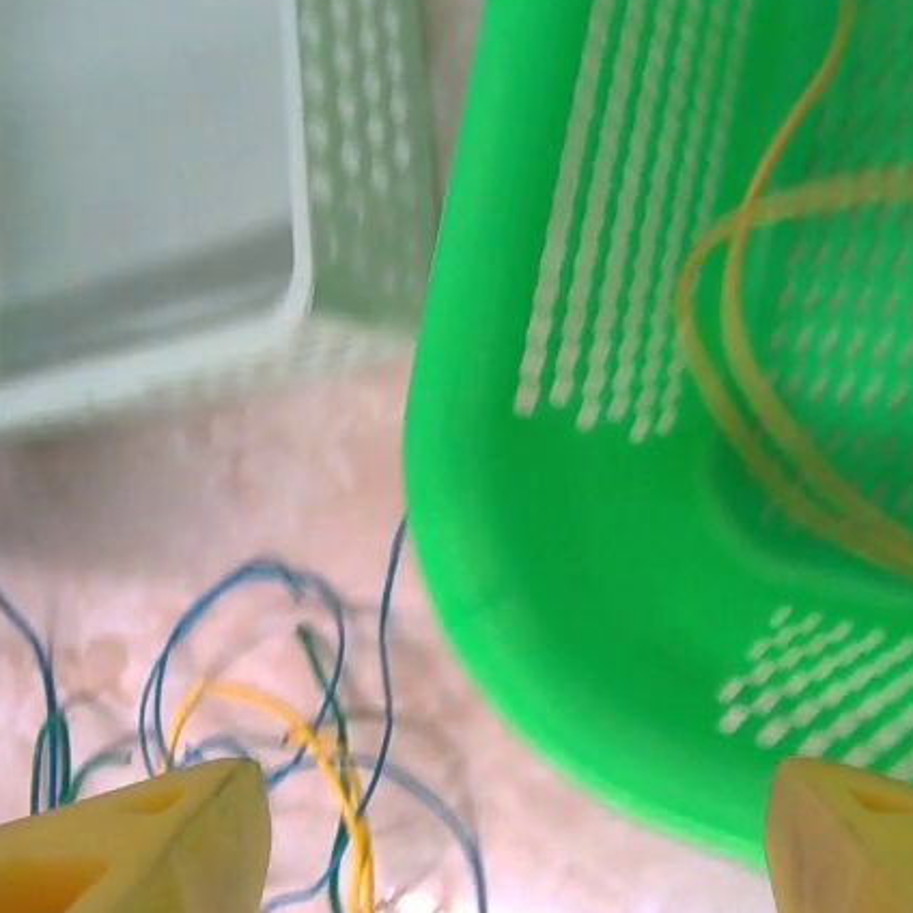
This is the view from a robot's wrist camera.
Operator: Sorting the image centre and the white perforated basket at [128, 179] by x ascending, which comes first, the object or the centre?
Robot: the object
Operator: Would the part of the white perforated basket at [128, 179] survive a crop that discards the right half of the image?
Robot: yes
